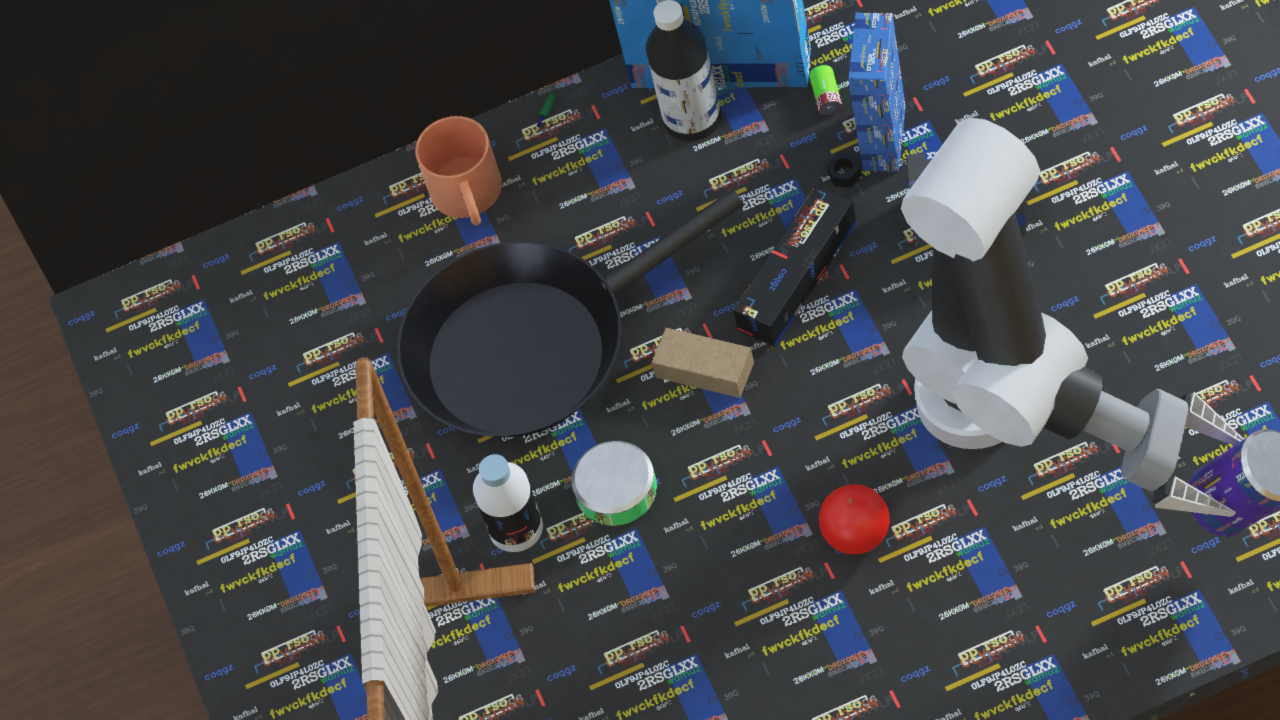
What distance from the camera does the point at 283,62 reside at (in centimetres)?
399.2

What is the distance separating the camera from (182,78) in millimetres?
3946

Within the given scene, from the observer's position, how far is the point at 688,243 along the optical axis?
12.233ft

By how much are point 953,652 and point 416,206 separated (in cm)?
81.1

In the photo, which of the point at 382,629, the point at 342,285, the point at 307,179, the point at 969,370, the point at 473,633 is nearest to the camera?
the point at 382,629

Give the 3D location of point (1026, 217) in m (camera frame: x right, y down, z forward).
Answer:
(0.411, -0.152, 3.742)

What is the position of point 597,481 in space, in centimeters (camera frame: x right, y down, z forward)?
(-4.4, 12.5, 361.2)

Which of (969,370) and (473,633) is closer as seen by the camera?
(969,370)

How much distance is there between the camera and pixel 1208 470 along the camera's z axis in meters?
3.424

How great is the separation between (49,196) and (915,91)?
99.6 cm

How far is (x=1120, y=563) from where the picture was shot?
11.539ft

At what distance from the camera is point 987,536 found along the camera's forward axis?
355.4 centimetres

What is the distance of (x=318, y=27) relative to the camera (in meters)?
3.967

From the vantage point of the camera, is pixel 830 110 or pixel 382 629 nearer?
pixel 382 629

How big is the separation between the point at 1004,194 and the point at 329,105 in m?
1.105

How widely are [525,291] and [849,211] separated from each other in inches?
14.11

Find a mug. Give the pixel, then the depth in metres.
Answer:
(459, 167), 3.878 metres

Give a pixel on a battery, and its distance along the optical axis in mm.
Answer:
[825,90], 3832 mm

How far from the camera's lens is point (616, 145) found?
386.7 centimetres
